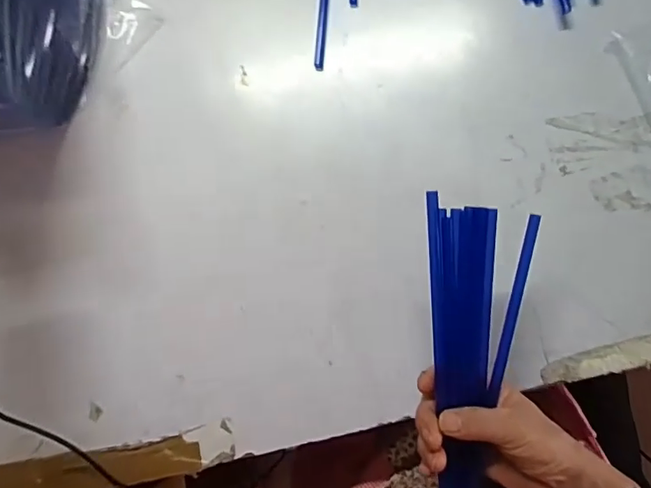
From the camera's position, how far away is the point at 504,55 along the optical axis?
1.513ft

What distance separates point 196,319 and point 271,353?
8.1cm

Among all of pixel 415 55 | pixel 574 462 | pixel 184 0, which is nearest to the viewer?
pixel 574 462

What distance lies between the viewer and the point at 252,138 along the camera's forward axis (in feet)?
1.652

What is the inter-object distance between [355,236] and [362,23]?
0.214m

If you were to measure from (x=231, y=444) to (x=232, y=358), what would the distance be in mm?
75

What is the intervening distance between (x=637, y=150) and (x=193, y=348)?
44.9cm

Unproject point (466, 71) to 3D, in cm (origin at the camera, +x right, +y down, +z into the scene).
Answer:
(13.7, -16.6, 46.8)

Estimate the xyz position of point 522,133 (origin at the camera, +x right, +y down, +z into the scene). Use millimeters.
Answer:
(186, -104, 454)

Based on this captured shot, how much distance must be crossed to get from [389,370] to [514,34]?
1.109 feet

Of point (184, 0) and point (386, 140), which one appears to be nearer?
point (386, 140)

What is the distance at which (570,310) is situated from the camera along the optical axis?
42.5 centimetres

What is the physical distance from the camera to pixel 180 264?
0.506 m

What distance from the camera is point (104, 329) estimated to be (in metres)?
0.505

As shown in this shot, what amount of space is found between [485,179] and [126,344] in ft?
1.225

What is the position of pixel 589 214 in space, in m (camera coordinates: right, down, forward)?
(0.239, -0.026, 0.434)

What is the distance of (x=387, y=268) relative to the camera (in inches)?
18.07

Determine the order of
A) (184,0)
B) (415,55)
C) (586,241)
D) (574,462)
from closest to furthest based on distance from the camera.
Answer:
(574,462) → (586,241) → (415,55) → (184,0)

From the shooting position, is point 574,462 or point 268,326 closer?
point 574,462

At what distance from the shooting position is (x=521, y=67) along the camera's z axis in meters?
0.459

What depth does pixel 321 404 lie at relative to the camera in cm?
45.3

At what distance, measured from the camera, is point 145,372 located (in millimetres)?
494
